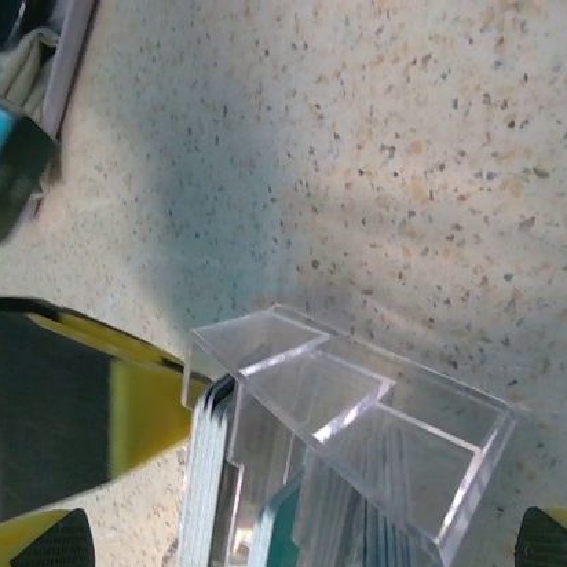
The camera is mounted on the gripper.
In the gripper's forward direction, the gap from the tips to the credit cards seen at 209,523 measures 32 millimetres.
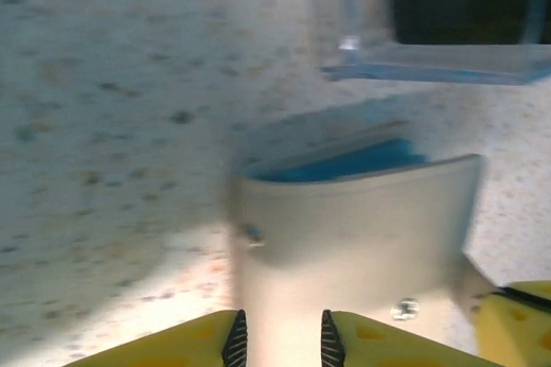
In the gripper's forward direction, the gap from the tips to the teal credit card seen at 347,161 measures 49 millimetres.
